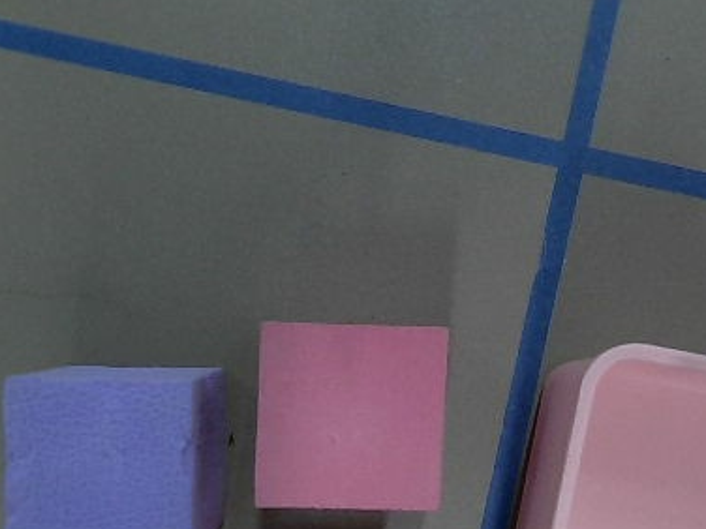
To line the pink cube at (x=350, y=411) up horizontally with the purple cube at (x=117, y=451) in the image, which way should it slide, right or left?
Left
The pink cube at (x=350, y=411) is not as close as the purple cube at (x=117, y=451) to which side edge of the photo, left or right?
Left
